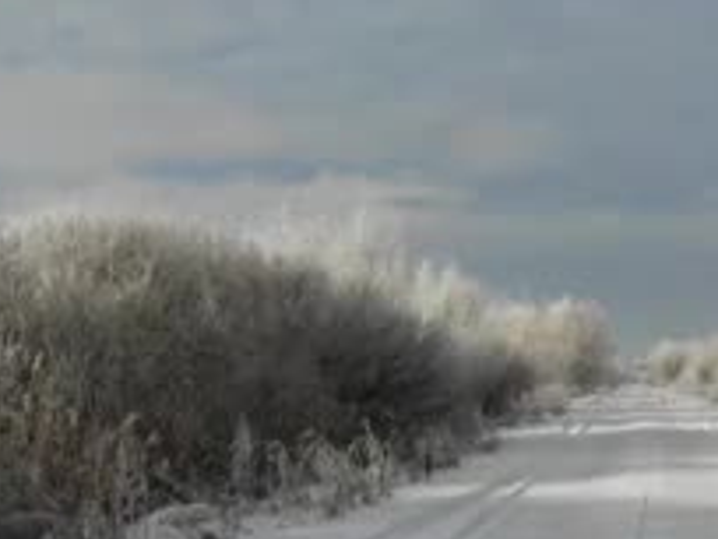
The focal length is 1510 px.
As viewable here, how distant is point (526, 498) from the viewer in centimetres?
1515

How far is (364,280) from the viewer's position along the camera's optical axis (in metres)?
26.3

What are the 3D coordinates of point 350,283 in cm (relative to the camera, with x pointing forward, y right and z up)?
(2553, -12, -25)

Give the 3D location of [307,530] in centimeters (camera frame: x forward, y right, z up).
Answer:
(1285, -43, -221)

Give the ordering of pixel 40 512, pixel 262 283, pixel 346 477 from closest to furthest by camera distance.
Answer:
pixel 40 512, pixel 346 477, pixel 262 283

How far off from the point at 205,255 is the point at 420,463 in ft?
14.2

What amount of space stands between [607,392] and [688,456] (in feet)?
174

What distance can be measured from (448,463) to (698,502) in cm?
735

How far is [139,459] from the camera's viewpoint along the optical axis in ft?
43.6

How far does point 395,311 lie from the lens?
25.5 m

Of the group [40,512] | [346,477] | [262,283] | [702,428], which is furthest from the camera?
[702,428]

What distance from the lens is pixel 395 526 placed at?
12720mm

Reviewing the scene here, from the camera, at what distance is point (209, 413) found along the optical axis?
18.3 meters

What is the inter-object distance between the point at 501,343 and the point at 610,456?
902 inches

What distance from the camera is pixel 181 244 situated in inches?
846

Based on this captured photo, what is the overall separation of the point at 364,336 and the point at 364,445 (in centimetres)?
311

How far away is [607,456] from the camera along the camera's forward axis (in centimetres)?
2216

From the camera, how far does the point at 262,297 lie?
21777 millimetres

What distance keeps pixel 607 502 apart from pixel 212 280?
8357mm

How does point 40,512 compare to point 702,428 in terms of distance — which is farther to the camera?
point 702,428

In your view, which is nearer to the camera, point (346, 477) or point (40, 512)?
point (40, 512)

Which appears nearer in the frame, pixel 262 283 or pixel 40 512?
pixel 40 512

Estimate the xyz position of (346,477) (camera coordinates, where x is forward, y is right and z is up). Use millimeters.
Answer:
(15191, -120, -2083)
